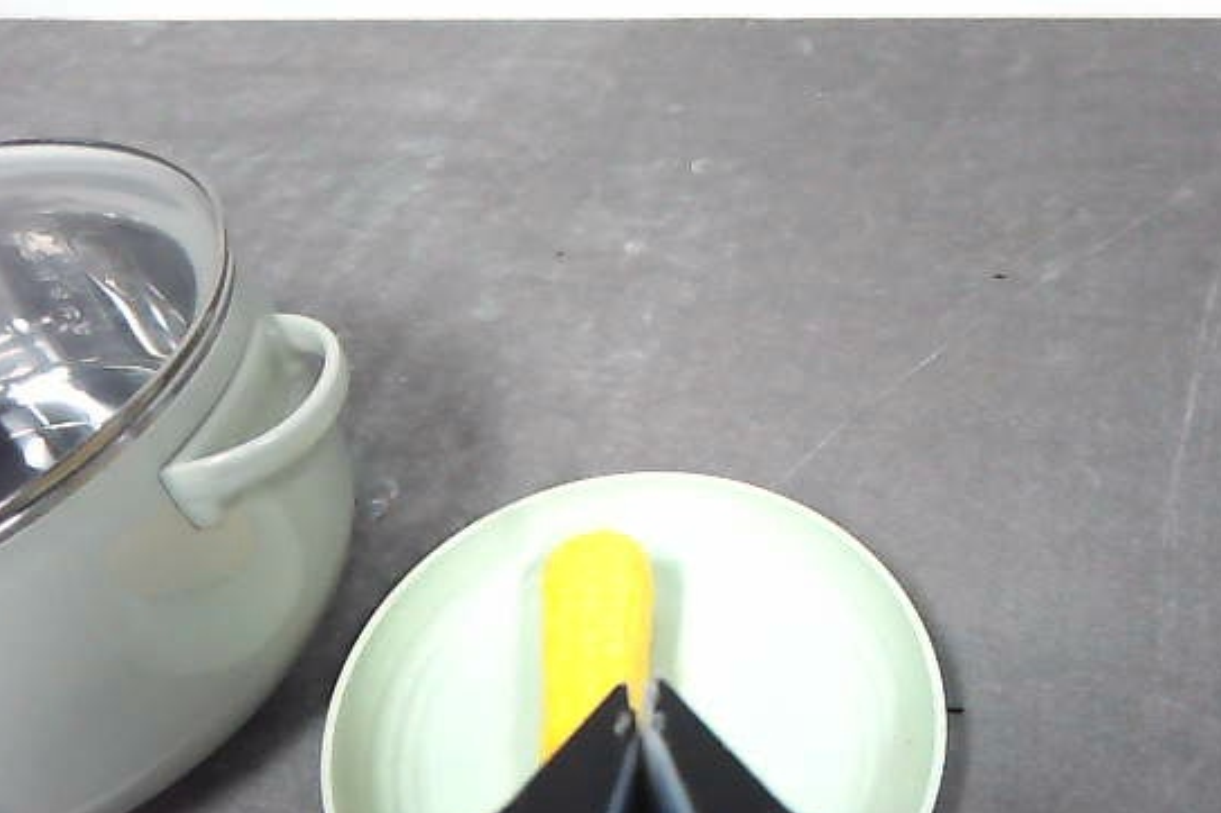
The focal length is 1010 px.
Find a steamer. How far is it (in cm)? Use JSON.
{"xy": [129, 562], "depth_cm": 28.2}
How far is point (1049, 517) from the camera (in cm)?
39.1
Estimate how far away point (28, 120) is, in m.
0.739
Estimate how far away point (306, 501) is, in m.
0.339
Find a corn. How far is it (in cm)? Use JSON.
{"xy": [593, 629], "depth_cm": 33.1}
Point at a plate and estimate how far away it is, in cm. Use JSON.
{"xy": [827, 652], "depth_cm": 35.4}
